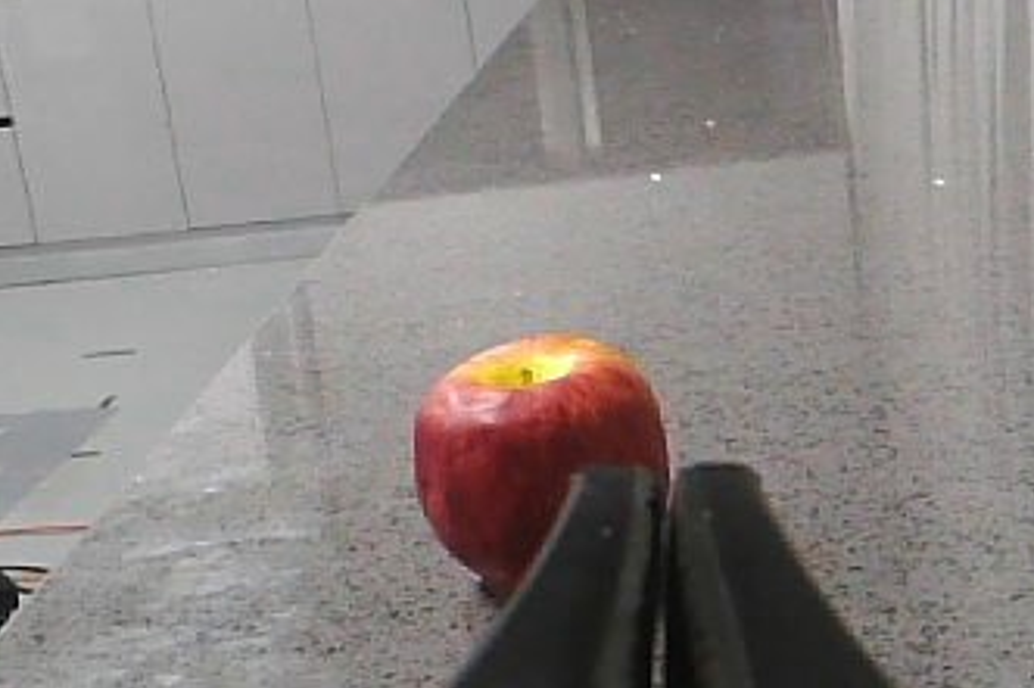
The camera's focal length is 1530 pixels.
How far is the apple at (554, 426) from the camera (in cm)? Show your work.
Physical span ≈ 7.1 cm
Endpoints: (427, 520), (638, 365)
Apparent span = sqrt((638 - 427)^2 + (520 - 365)^2) = 262 px
Distance from the camera = focal length * physical span / apparent span = 1530 * 7.1 / 262 = 41.5 cm
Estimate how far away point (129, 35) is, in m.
3.934
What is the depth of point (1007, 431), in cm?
50.9
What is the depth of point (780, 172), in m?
0.905
